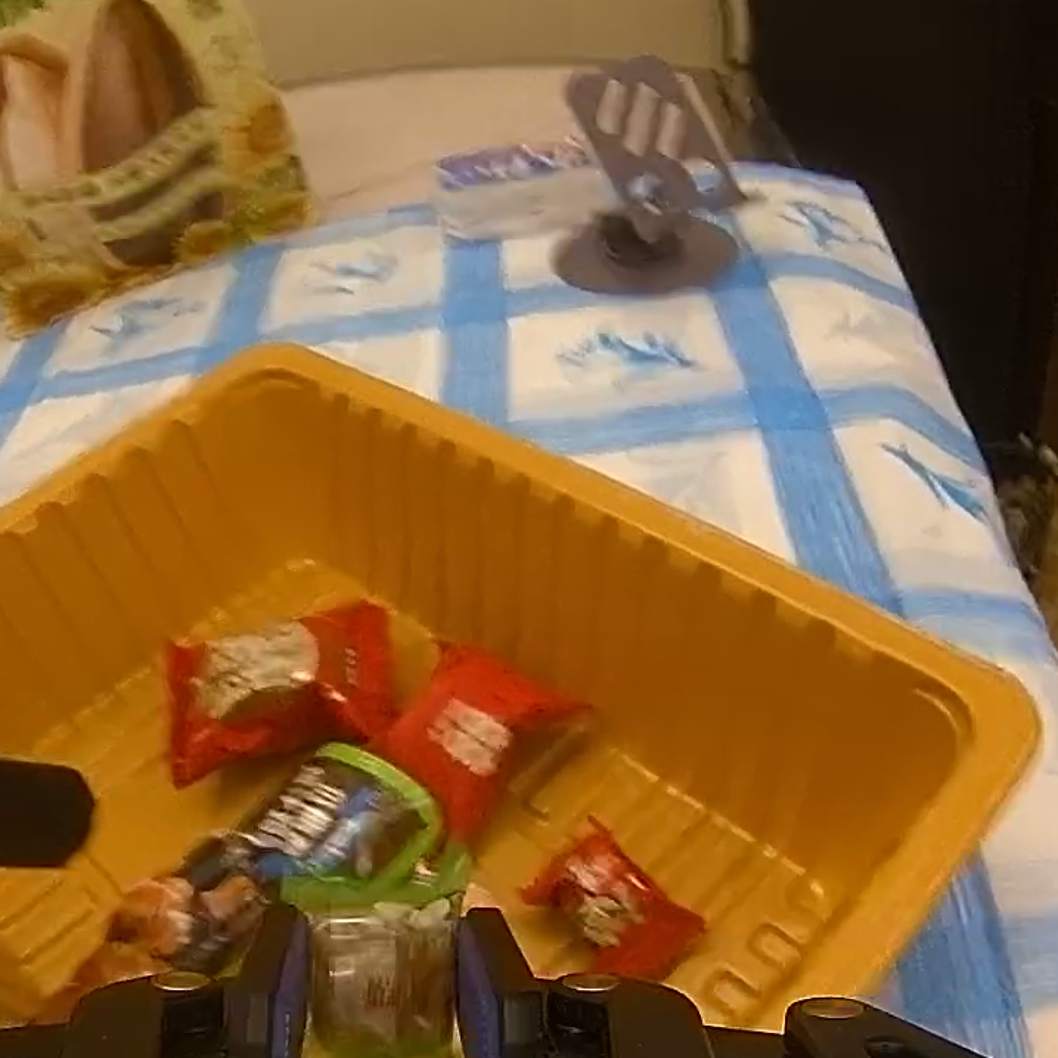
**Question:** If only the left half of the picture were kept, would the part of the orange plastic tray at [797, 757] be cropped out?
**Answer:** yes

**Question:** Say someone nudges the red pack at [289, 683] straight toward the middle of the picture. Would it slide left or right?
**Answer:** right

**Question:** Once the image is turned upside down by a half-turn rotation, is the red pack on the left or right of the small red candy at [592, 884]?
**Answer:** right

**Question:** Rotating the picture 90 degrees counterclockwise, which would sit farther left, the small red candy at [592, 884] or the red pack?
**Answer:** the red pack

